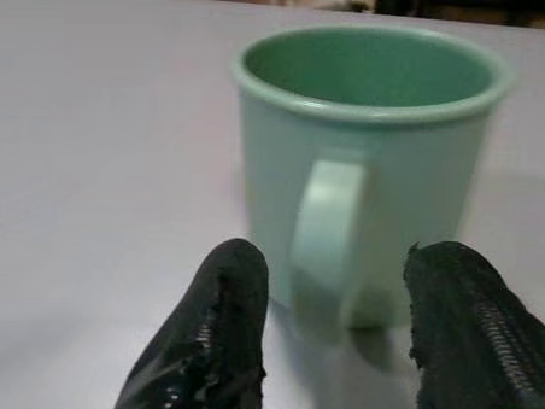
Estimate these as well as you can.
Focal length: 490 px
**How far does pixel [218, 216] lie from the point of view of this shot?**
207 mm

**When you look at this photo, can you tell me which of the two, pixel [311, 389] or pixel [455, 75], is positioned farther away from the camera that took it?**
Pixel [455, 75]

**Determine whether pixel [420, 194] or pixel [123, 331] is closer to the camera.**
Pixel [420, 194]

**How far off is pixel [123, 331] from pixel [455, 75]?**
142 mm

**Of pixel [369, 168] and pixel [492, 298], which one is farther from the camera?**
Pixel [369, 168]

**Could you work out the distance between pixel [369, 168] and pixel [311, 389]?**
65 mm

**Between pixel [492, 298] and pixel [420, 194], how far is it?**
69 mm

